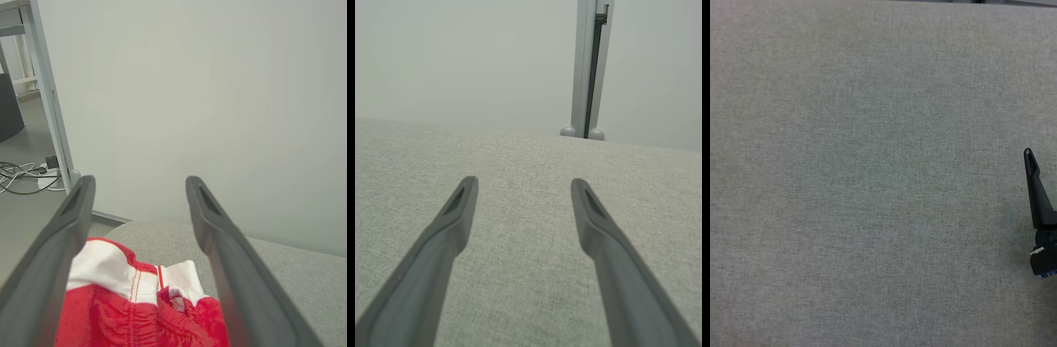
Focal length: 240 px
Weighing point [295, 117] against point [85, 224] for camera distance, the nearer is point [85, 224].
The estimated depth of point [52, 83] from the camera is 0.633 m.
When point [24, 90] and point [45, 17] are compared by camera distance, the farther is point [24, 90].
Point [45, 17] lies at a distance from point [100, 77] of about 0.203 m.
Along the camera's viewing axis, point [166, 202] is 0.707 m out.
